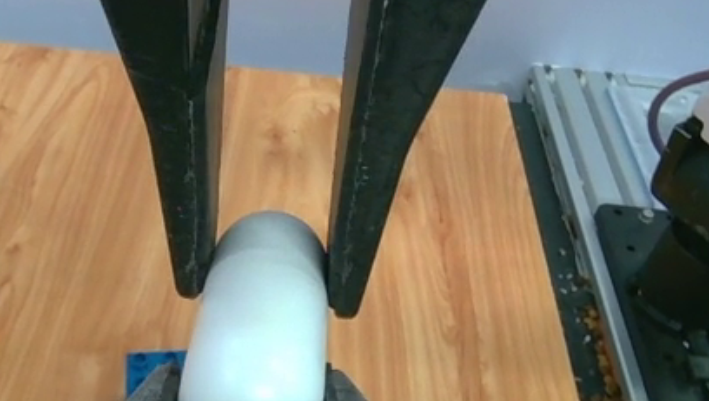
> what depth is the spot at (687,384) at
18.8 inches
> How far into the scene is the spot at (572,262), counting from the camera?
23.1 inches
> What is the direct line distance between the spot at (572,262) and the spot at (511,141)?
5.1 inches
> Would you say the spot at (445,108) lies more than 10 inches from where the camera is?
Yes
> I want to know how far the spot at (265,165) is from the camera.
23.3 inches
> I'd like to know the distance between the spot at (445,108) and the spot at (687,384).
12.4 inches
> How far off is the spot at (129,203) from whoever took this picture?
21.1 inches
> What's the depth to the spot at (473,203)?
23.4 inches
